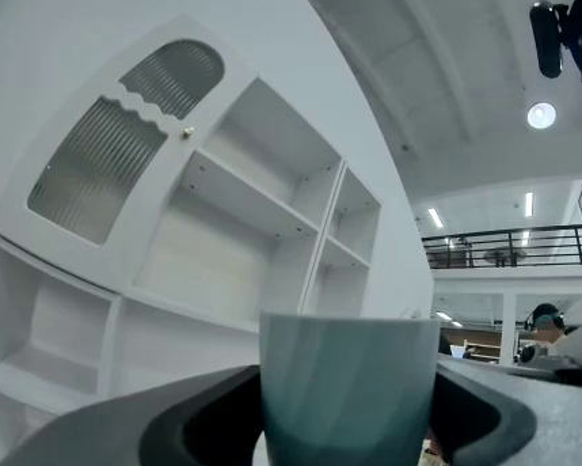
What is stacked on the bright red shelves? The shelves are white, and look empty.
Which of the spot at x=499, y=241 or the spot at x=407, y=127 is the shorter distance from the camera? The spot at x=499, y=241
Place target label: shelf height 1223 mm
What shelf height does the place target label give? 1223 mm
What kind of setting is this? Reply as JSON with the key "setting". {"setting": "large indoor room with a high ceiling and an upper level"}
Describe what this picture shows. A gripper's dark-padded fingers are around a pale blue-green cup in front of a white shelving unit, with a railed upper level and ceiling lights in the background.
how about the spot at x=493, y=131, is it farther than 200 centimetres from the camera Yes
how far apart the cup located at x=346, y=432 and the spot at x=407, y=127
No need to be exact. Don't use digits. Four hundred ninety-five centimetres
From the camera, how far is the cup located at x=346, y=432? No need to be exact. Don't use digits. Five centimetres
